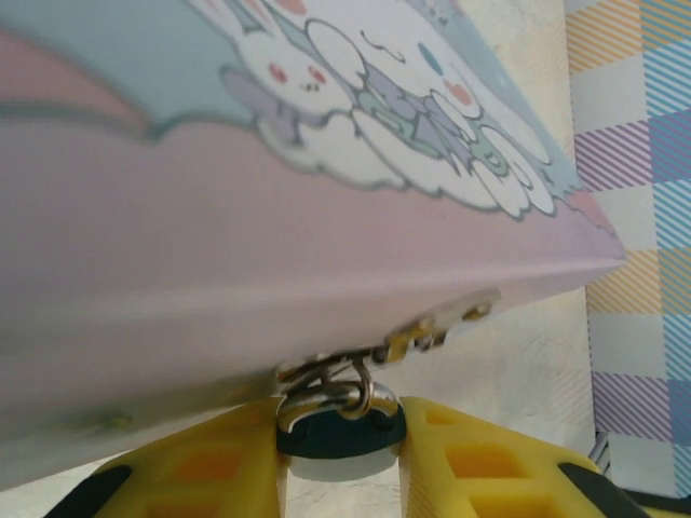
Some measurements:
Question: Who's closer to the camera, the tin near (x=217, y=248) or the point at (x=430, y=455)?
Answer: tin near (x=217, y=248)

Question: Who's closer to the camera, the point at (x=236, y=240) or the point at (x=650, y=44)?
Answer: point at (x=236, y=240)

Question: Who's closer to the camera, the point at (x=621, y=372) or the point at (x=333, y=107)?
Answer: point at (x=333, y=107)

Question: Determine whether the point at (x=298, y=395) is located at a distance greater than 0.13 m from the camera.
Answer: No

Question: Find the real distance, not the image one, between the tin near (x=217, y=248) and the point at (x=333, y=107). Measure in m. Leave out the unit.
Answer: 0.032

